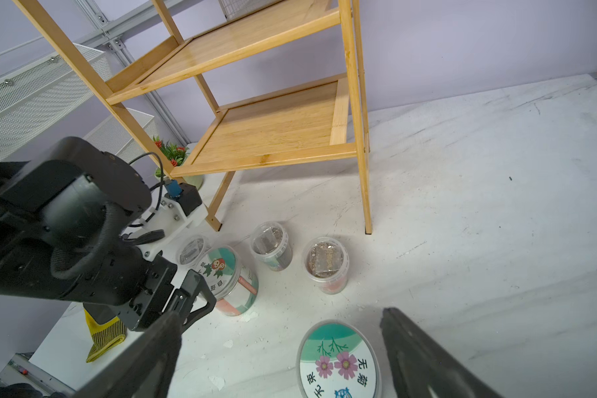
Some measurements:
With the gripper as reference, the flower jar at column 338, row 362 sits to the right.
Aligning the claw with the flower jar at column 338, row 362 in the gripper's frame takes 60 millimetres right and 158 millimetres down.
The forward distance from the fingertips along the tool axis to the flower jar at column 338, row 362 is 71 millimetres.
